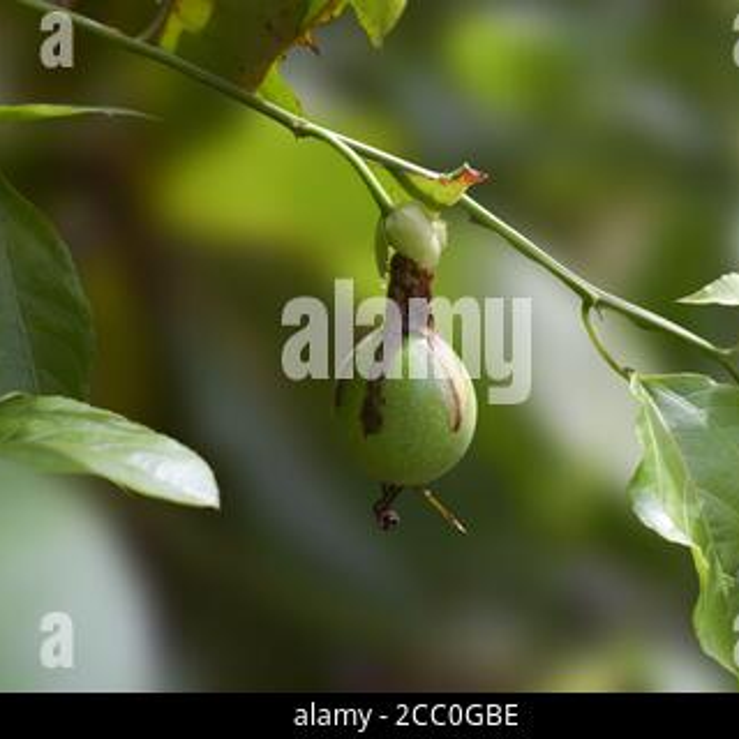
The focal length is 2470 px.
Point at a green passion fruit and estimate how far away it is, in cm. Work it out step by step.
Pixel: (407, 407)
Edges: (398, 336), (416, 486)
Span in the image = √((416 - 398)² + (486 - 336)²) = 151 px
Real span ≈ 3.9 cm
Depth = focal length · real span / span in the image = 2470 · 3.9 / 151 = 63.8 cm
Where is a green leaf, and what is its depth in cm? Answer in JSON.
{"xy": [726, 523], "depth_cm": 64.4}
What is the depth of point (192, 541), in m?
0.82
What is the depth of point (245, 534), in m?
0.85
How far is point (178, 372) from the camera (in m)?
0.83
